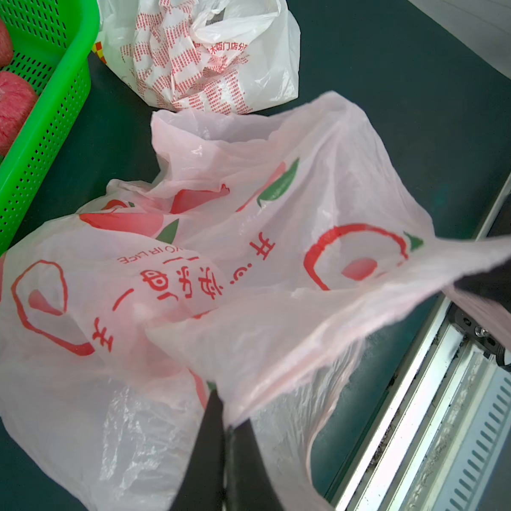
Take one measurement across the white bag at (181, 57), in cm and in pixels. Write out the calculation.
Physical size ≈ 22.3 cm
Opposite edges: (100, 57), (298, 57)
Apparent size = 298 - 100 = 198 px
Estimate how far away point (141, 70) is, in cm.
28.6
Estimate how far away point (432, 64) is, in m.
0.409
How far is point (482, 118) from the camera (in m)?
0.403
